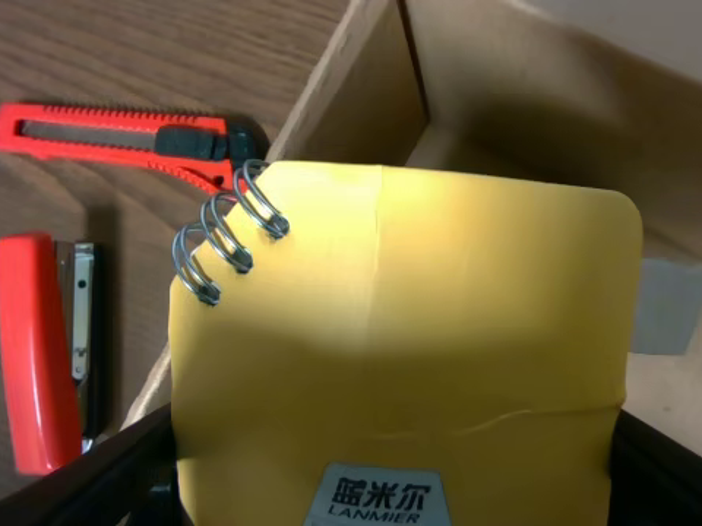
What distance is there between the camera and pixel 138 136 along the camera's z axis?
239 mm

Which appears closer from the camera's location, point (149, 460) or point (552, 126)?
point (149, 460)

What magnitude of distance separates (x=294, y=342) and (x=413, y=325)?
0.066 ft

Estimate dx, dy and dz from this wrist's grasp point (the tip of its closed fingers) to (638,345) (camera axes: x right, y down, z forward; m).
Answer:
(0.105, -0.002, 0.083)

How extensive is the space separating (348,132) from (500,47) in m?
0.047

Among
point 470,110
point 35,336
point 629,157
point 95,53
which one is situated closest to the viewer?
point 629,157

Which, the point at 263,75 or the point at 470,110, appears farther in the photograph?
the point at 263,75

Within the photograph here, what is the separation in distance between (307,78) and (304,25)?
2.6 cm

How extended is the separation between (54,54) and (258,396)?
257 millimetres

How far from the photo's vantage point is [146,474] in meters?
0.087

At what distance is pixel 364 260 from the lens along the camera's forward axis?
79 millimetres

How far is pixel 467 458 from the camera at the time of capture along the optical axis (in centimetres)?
7.9

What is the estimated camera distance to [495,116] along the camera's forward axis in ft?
0.538

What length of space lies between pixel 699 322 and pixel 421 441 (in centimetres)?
15.5

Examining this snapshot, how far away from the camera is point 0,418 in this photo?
0.823 ft

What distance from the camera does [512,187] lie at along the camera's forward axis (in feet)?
0.251

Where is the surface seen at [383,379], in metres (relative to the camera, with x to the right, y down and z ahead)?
(0.006, 0.019, 0.079)

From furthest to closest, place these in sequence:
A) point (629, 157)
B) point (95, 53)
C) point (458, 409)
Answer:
point (95, 53) > point (629, 157) > point (458, 409)

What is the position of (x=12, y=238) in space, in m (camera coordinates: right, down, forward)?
(-0.139, -0.010, 0.206)

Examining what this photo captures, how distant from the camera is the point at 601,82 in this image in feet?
0.376

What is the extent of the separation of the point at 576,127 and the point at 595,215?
0.079m

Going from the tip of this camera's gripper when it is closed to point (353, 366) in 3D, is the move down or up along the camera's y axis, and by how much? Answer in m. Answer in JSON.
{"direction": "up", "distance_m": 0.017}

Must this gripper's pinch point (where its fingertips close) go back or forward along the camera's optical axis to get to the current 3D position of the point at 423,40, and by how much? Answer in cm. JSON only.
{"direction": "forward", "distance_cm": 4.4}

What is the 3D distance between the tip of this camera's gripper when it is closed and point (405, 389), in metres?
0.020

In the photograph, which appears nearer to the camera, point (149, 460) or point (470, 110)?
point (149, 460)

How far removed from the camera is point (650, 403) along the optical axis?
0.176m

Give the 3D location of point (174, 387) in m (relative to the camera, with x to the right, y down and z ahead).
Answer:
(-0.030, 0.022, 0.085)
